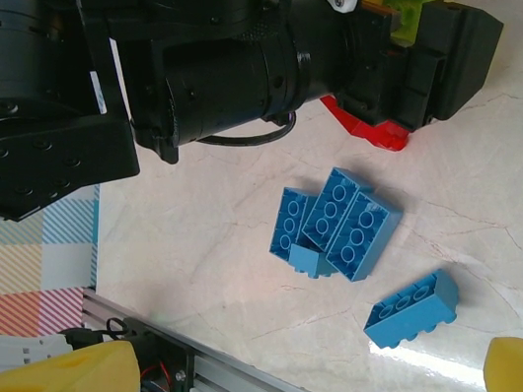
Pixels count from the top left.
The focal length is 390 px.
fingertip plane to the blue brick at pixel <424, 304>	0.127 m
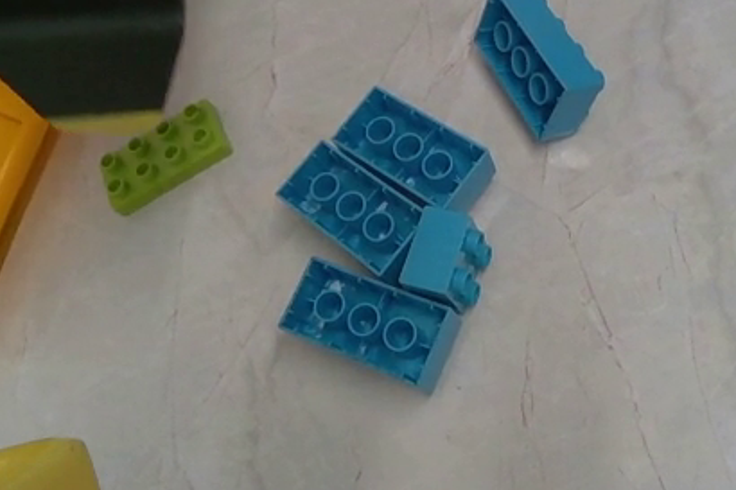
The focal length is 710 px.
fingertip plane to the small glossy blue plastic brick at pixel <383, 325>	0.156 m
